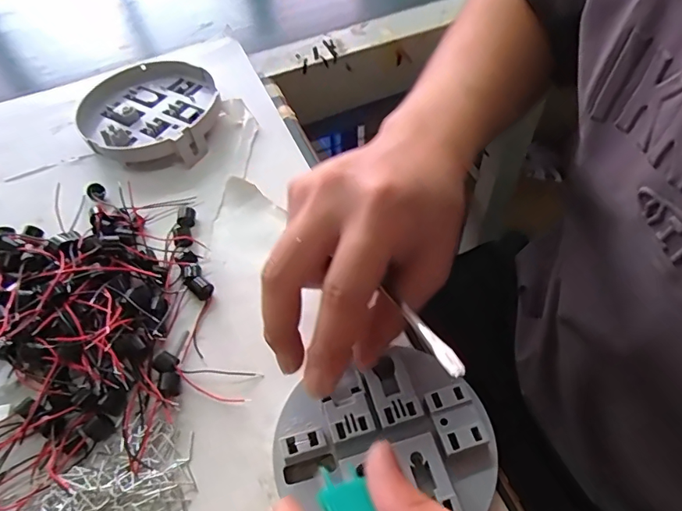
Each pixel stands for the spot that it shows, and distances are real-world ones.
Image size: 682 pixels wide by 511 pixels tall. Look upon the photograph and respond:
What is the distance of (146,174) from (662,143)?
317mm

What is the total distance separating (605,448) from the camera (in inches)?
12.63

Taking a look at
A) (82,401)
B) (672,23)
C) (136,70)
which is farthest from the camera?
(136,70)

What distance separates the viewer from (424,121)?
27.1 centimetres

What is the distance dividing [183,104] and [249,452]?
0.854 feet

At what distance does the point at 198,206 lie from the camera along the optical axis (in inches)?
13.18

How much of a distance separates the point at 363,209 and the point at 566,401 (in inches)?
9.70

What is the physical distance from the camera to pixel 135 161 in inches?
13.62

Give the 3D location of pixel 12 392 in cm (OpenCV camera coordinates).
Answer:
(-17.8, 7.4, 26.1)

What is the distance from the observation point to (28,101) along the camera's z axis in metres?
0.418

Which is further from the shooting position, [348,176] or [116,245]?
[116,245]

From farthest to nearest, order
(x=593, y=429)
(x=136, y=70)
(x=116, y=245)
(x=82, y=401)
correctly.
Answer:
1. (x=136, y=70)
2. (x=593, y=429)
3. (x=116, y=245)
4. (x=82, y=401)

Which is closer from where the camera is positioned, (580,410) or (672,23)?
(672,23)

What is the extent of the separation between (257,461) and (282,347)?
62 mm

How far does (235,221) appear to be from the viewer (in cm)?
32.9

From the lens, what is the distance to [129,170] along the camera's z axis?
36.0 cm

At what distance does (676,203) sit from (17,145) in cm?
43.8

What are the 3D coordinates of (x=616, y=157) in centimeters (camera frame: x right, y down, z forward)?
(14.6, -5.2, 26.0)

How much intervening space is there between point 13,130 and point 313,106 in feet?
0.815

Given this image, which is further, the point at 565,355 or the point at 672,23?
the point at 565,355

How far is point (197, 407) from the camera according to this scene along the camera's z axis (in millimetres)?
256

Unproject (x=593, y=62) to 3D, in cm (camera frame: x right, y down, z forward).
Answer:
(13.5, -10.3, 26.3)

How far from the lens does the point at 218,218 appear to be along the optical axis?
331 millimetres
